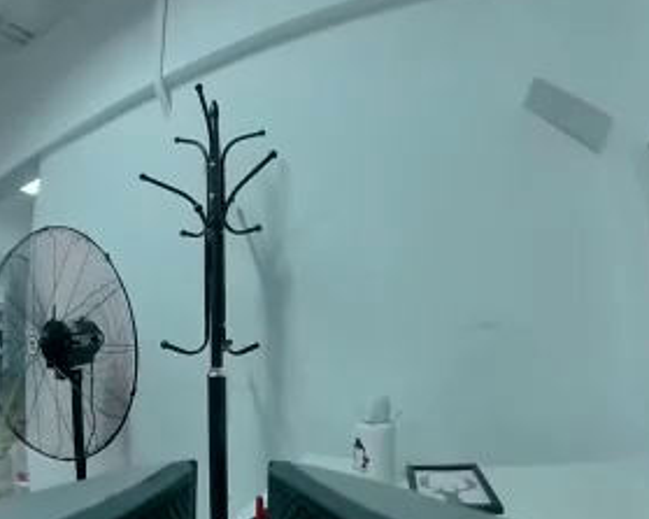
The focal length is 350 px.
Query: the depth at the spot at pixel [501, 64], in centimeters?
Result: The depth is 95.6 cm.
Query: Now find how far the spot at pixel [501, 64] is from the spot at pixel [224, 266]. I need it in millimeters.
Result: 969 mm
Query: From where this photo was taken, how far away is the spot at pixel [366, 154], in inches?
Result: Looks like 40.3 in.
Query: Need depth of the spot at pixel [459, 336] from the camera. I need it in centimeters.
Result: Its depth is about 86.0 cm.
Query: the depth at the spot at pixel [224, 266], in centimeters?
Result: About 86.0 cm.
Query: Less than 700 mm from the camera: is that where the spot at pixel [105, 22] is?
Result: No
